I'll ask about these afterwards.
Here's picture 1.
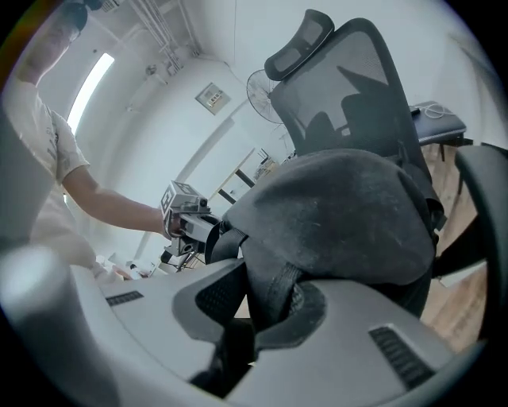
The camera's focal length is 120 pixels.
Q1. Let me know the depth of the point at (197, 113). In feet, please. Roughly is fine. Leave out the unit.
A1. 6

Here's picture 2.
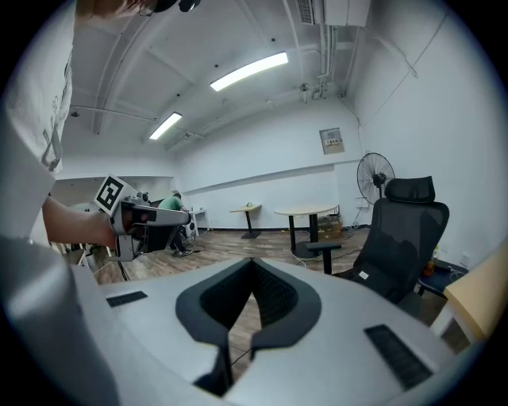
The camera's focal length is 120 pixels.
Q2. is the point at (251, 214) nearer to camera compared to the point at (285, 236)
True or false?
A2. False.

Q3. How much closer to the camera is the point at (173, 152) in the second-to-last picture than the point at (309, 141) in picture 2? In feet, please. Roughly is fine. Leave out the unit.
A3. 1

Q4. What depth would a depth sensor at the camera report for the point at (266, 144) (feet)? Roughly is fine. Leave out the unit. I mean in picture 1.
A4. 7

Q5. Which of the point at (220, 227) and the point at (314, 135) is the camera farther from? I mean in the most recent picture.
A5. point at (220, 227)

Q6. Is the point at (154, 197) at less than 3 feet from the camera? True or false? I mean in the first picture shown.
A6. False.

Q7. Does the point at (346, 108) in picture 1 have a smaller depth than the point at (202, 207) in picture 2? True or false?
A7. True.

